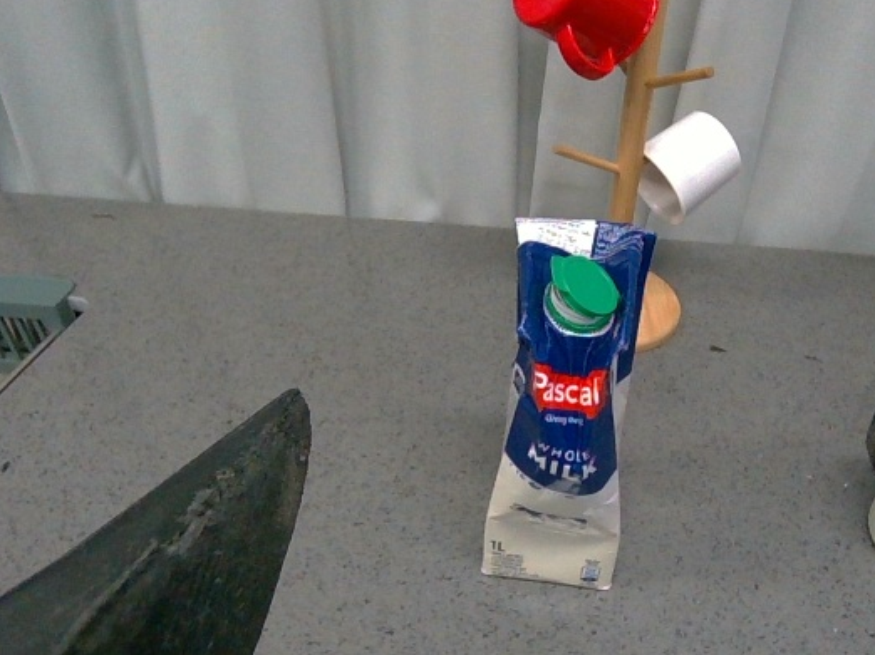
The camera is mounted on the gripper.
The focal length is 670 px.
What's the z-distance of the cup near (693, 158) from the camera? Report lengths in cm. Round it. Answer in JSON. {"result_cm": 51}
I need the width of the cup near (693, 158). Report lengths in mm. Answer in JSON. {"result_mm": 61}
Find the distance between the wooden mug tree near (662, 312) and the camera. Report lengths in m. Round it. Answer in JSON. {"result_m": 0.59}
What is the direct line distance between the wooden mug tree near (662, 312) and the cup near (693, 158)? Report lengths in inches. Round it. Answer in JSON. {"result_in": 6}
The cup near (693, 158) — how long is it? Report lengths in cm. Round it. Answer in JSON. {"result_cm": 9}
